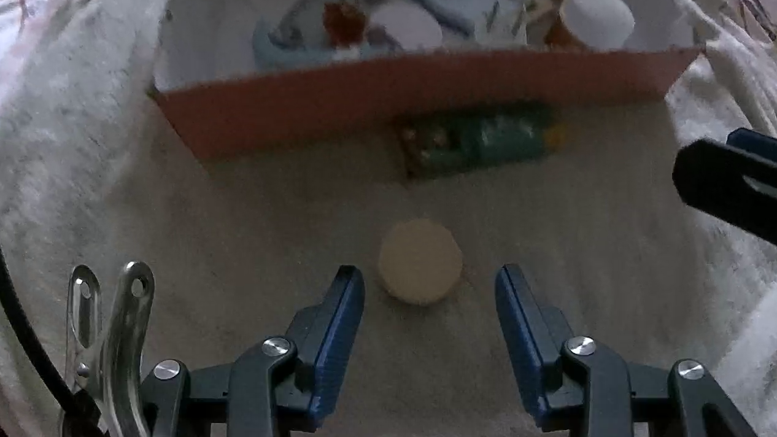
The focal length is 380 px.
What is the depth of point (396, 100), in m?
0.144
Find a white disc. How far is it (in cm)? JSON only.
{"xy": [407, 26], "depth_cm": 17.8}
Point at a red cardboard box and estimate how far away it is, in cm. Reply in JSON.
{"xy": [419, 108], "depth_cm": 15.5}
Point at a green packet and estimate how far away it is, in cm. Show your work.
Pixel: (480, 137)
Endpoints: (475, 108), (484, 168)
Size in the image = sqrt((484 - 475)^2 + (168 - 108)^2) = 61 px
Real size: about 2.7 cm
Distance from the camera = focal length * real size / size in the image = 380 * 2.7 / 61 = 16.8 cm
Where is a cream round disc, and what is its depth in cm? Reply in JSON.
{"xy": [421, 269], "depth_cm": 13.2}
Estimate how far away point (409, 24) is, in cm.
17.9
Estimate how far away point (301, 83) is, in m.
0.120
